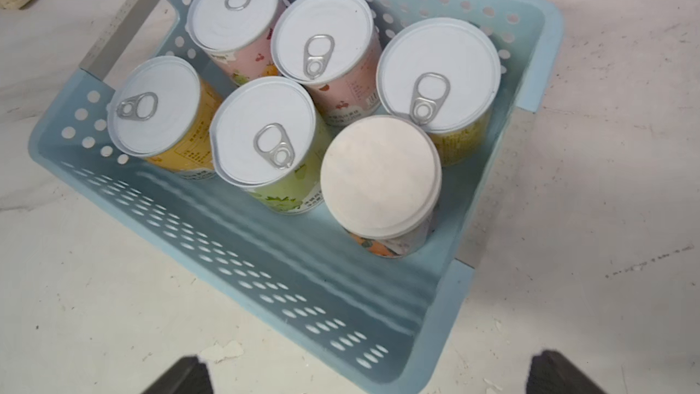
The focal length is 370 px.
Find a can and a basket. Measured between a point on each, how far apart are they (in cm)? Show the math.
Can: pixel (325, 46), depth ~ 25.5 cm
Basket: pixel (369, 311), depth ~ 24.8 cm
Gap in the image plane ~ 17.1 cm
Depth gap = 25.5 - 24.8 = 0.7 cm
Straight-line distance = sqrt(gap in the image plane**2 + depth gap**2) = sqrt(17.1**2 + 0.7**2) = 17.1 cm
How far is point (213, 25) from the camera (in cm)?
28.3
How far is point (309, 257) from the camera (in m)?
0.27
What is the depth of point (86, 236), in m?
0.32
